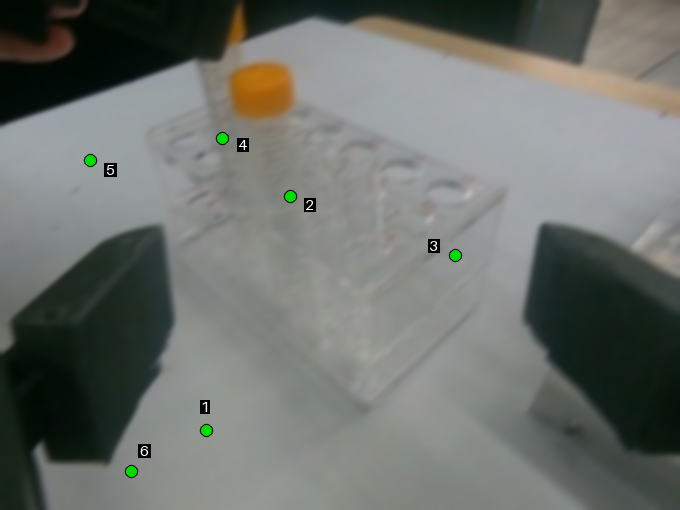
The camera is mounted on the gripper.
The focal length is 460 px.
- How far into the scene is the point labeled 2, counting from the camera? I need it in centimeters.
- 17.8 centimetres
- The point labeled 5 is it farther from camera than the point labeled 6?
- yes
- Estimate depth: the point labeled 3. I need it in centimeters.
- 20.7 centimetres
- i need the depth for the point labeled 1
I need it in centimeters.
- 18.9 centimetres
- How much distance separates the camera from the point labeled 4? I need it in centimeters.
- 17.6 centimetres
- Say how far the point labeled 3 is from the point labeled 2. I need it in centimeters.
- 7.9 centimetres
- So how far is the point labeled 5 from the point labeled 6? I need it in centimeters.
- 25.9 centimetres
